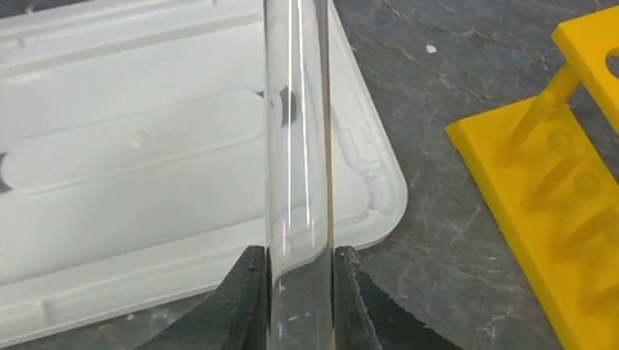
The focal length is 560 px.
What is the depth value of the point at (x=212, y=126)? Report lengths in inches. Somewhere near 14.0 in.
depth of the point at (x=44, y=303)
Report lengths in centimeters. I'd say 30.0 cm.
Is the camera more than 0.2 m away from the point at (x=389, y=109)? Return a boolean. true
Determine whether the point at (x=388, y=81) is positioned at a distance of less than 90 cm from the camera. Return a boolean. true
